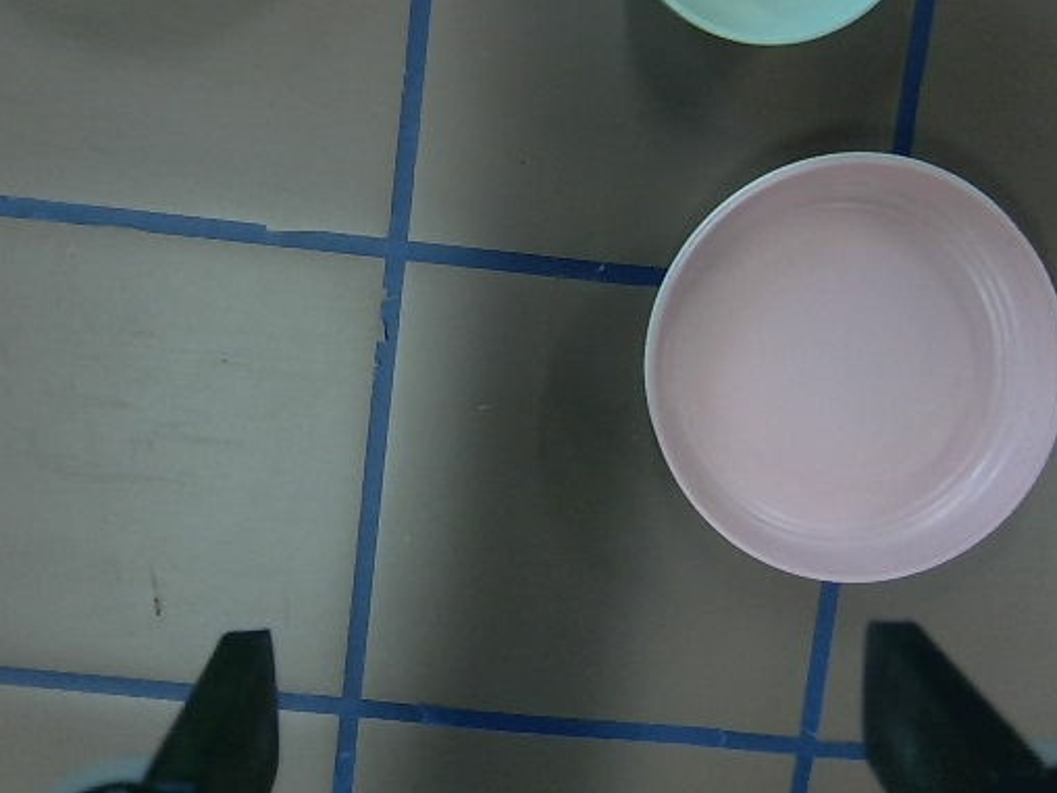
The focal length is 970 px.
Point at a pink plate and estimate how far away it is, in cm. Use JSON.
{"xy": [854, 354], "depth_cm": 48.2}
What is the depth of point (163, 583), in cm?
50.3
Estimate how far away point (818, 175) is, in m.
0.457
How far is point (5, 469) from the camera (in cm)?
49.2
